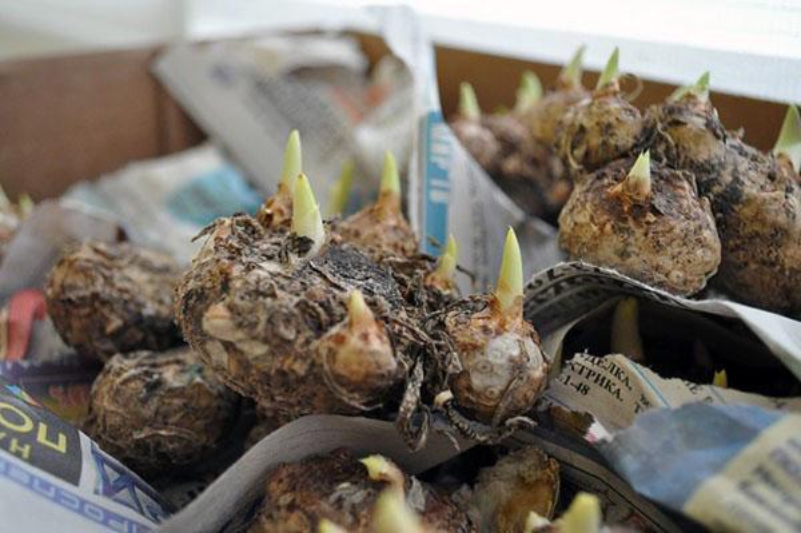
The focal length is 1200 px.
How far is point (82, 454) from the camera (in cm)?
40.7
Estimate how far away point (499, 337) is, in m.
0.384
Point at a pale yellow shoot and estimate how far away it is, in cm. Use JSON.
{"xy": [510, 278], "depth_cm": 38.8}
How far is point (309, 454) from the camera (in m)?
0.396
